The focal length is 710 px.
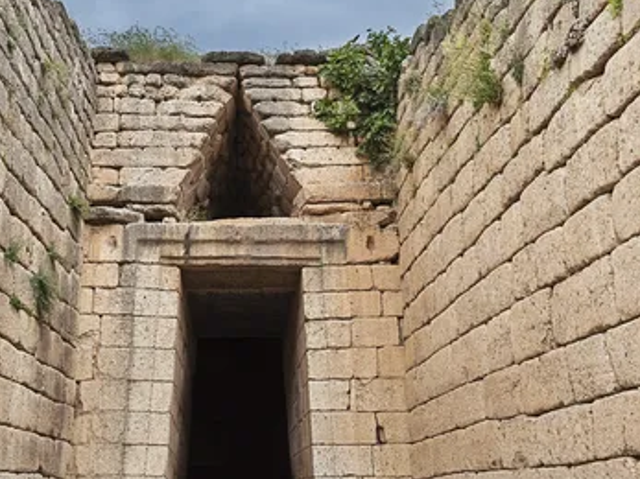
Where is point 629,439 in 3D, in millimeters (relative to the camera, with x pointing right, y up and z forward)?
(1324, -863, 3165)

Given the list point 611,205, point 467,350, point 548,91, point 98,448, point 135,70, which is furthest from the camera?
point 135,70

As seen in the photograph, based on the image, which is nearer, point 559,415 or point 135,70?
point 559,415

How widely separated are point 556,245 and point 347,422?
3318 mm

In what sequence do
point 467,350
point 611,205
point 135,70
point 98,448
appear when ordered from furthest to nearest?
point 135,70 > point 98,448 > point 467,350 > point 611,205

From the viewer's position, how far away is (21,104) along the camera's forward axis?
16.7 feet

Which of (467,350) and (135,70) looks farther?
(135,70)

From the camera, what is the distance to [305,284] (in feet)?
23.2

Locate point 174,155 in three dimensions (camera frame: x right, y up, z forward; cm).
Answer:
(-151, 87, 733)

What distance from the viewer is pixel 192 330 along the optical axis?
8.85 meters

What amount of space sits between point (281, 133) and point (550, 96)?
3981 mm

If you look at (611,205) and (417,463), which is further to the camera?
(417,463)

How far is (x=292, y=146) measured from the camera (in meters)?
7.60

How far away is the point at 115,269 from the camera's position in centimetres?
680

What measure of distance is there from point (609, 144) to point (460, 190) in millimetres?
2000

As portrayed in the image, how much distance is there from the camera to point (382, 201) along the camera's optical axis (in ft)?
24.3

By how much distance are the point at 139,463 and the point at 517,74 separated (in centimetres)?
445

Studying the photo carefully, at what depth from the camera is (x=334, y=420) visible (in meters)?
6.61

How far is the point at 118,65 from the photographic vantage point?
770 cm

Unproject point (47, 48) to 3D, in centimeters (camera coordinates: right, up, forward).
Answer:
(-226, 158, 580)

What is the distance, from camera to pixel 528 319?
4.19 meters

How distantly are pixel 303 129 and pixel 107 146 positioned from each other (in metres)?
2.06

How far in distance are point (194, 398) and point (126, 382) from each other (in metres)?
5.66
